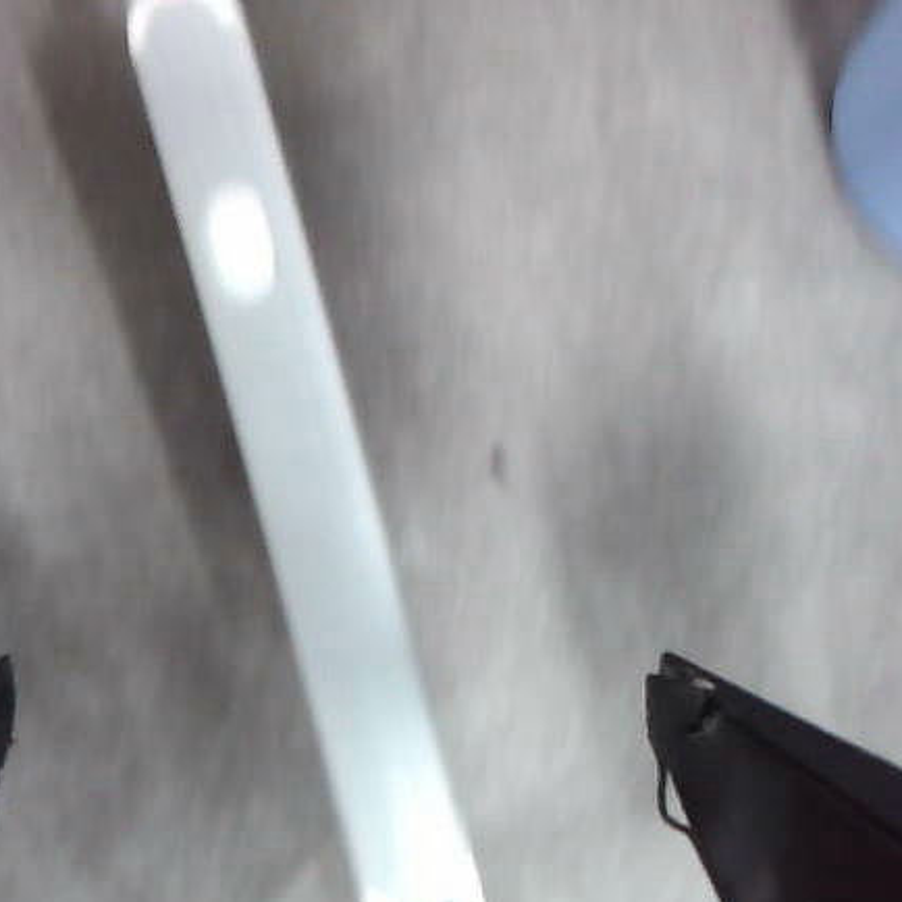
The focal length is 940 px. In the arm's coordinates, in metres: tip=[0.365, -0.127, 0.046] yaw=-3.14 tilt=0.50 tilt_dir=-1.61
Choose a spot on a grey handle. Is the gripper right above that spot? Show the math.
Grey handle: at (310, 541)
Where the gripper would land: (333, 684)
Error right in the image ≈ -0.004 m
Error up in the image ≈ 0.022 m
Image right, in the arm's axes = (cos(yaw), sin(yaw)) = (cos(-3.14), sin(-3.14)) = (-1.000, -0.002)
Image up, in the arm's axes = (-sin(yaw), cos(yaw)) = (0.002, -1.000)
Move = error right × image right + error up × image up = -0.004 × (-1.000, -0.002) + 0.022 × (0.002, -1.000) = (0.004, -0.022) m
Goal = tip + move = (0.365, -0.127) + (0.004, -0.022) = (0.369, -0.149) m
Distance to move = √(0.004² + (-0.022)²) = 0.022 m
Lined up (within 0.02 m)? 0.022 ≥ 0.02, so no
